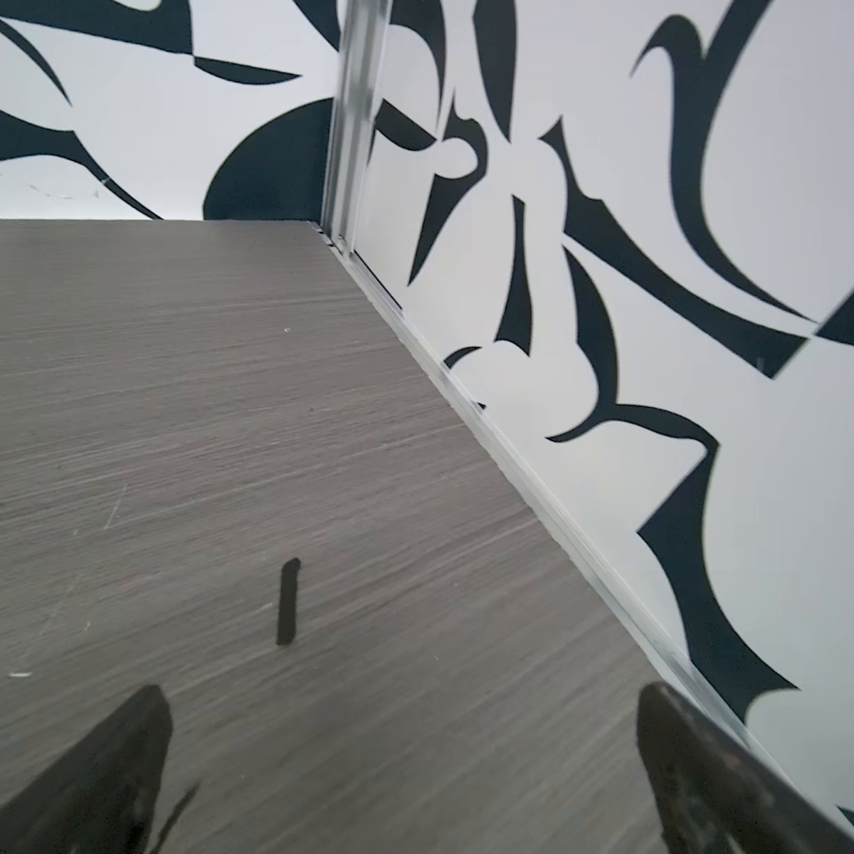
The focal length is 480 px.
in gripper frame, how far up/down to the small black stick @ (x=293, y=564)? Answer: 8.7 cm down.
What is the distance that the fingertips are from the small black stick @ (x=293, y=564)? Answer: 17.6 cm.
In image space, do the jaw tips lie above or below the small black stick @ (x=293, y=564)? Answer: Below.
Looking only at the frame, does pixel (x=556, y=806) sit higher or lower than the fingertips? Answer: Lower.
